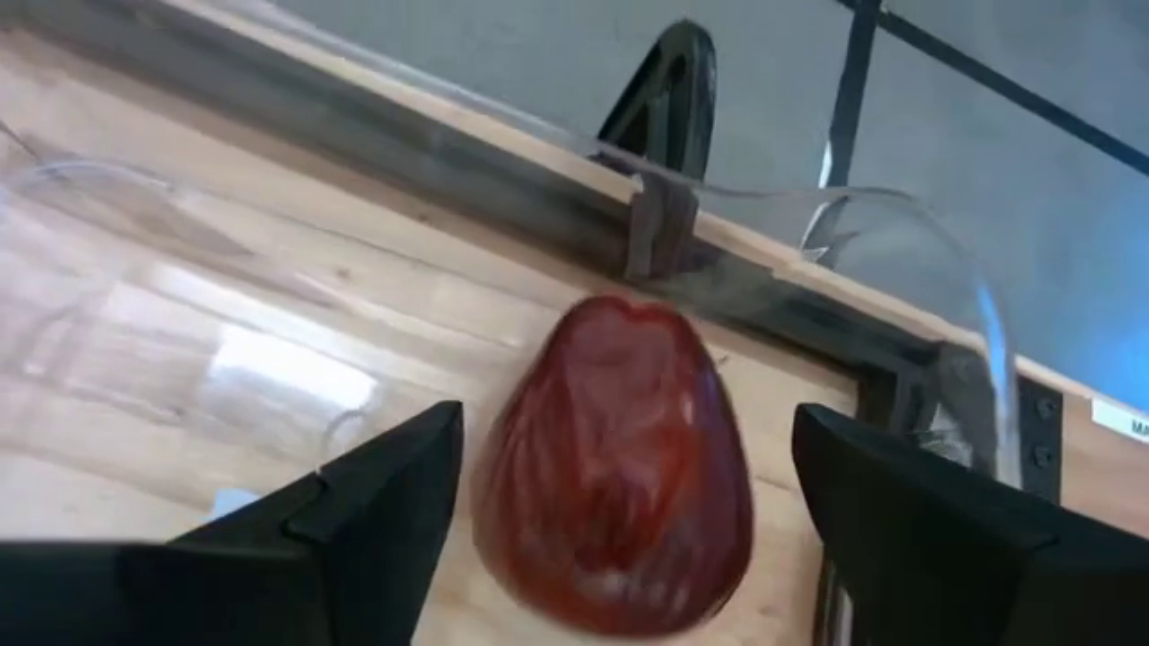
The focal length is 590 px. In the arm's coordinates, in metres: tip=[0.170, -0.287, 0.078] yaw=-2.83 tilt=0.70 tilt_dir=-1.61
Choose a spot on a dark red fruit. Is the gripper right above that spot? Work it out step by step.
Dark red fruit: at (620, 471)
Where the gripper would land: (585, 441)
Gap right in the picture ≈ 0.007 m
Gap up in the picture ≈ -0.007 m
Picture right, in the arm's axes = (cos(yaw), sin(yaw)) = (cos(-2.83), sin(-2.83)) = (-0.952, -0.307)
Picture up, in the arm's axes = (-sin(yaw), cos(yaw)) = (0.307, -0.952)
Move = gap right × picture right + gap up × picture up = 0.007 × (-0.952, -0.307) + (-0.007) × (0.307, -0.952) = (-0.009, 0.005) m
Target = tip + move = (0.170, -0.287) + (-0.009, 0.005) = (0.161, -0.282) m
Distance to move = √((-0.009)² + 0.005²) = 0.010 m
Lined up (within 0.02 m)? 0.010 < 0.02, so yes
